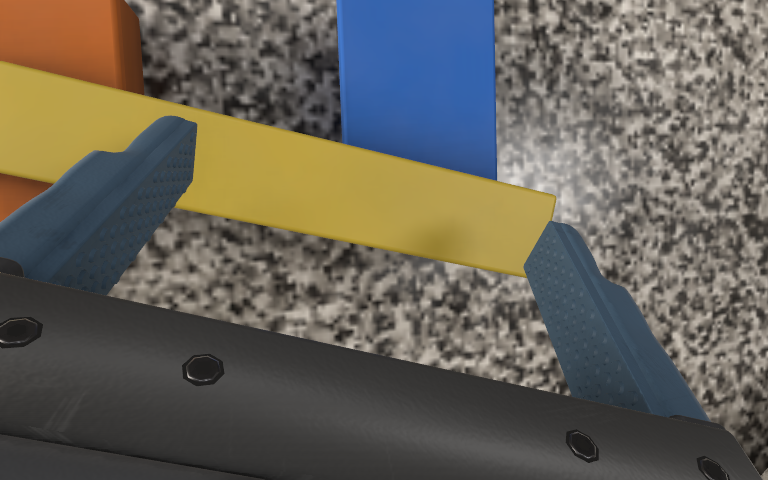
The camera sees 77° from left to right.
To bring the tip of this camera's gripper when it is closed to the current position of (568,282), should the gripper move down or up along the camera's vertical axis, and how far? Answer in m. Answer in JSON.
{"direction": "down", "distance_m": 0.024}

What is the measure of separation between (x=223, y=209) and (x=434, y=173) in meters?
0.084

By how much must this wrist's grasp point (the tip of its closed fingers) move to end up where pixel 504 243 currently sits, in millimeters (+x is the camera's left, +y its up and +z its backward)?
(-54, -14, -52)

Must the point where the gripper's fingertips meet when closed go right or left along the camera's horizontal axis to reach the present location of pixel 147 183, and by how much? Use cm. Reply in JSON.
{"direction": "left", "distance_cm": 5.2}

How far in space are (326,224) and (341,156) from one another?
0.027 m

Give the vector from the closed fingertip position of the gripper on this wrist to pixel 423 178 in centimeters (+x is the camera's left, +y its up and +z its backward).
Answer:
(-1.9, 1.3, -4.3)

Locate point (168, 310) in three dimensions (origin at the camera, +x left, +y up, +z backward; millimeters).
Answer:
(28, -9, -63)

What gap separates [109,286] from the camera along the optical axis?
0.104 metres

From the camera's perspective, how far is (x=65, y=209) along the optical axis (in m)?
0.091

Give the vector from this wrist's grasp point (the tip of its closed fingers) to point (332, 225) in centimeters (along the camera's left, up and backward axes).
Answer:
(1.7, -0.7, -3.7)

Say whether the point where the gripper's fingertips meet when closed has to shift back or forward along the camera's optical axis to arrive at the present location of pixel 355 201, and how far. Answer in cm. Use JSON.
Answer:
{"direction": "forward", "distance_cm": 3.9}

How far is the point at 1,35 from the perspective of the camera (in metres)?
0.182

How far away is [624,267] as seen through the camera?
0.308 metres

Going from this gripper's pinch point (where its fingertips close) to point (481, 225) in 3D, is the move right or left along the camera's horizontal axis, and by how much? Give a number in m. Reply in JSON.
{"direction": "right", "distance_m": 0.044}

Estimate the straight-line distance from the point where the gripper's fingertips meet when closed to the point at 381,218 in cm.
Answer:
4.1

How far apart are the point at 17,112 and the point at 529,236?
0.198 meters

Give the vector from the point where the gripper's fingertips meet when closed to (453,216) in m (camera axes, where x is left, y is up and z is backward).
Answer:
(-0.032, -0.003, -0.047)

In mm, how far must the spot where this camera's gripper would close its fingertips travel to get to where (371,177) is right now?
41

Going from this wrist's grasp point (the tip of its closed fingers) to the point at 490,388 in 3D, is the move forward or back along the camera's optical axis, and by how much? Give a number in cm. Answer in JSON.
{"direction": "back", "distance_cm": 8.4}

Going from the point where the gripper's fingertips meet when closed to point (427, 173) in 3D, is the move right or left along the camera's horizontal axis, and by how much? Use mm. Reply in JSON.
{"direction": "right", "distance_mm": 21}
